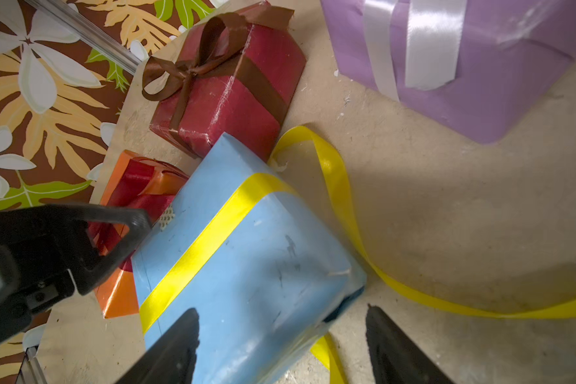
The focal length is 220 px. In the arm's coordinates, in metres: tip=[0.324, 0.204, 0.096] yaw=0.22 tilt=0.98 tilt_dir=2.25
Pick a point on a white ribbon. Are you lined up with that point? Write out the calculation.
White ribbon: pixel (435, 17)
Where the gripper would land if it went straight down: (291, 318)
Gap right in the picture ≈ 0.081 m
Gap up in the picture ≈ 0.117 m
Picture right, in the arm's axes = (cos(yaw), sin(yaw)) = (cos(0.22), sin(0.22)) = (0.976, 0.218)
Picture up, in the arm's axes = (-sin(yaw), cos(yaw)) = (-0.218, 0.976)
Move = gap right × picture right + gap up × picture up = 0.081 × (0.976, 0.218) + 0.117 × (-0.218, 0.976) = (0.054, 0.132) m
Target = tip + move = (0.324, 0.204) + (0.054, 0.132) = (0.378, 0.336) m
Distance to move = √(0.054² + 0.132²) = 0.143 m
Lined up (within 0.02 m)? 0.143 ≥ 0.02, so no
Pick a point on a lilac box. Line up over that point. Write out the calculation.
Lilac box: pixel (524, 39)
Where the gripper would land if it went straight down: (291, 318)
Gap right in the picture ≈ 0.104 m
Gap up in the picture ≈ 0.094 m
Picture right, in the arm's axes = (cos(yaw), sin(yaw)) = (cos(0.22), sin(0.22)) = (0.976, 0.218)
Picture up, in the arm's axes = (-sin(yaw), cos(yaw)) = (-0.218, 0.976)
Move = gap right × picture right + gap up × picture up = 0.104 × (0.976, 0.218) + 0.094 × (-0.218, 0.976) = (0.081, 0.114) m
Target = tip + move = (0.324, 0.204) + (0.081, 0.114) = (0.405, 0.318) m
Distance to move = √(0.081² + 0.114²) = 0.140 m
Lined up already (within 0.02 m)? 0.140 ≥ 0.02, so no
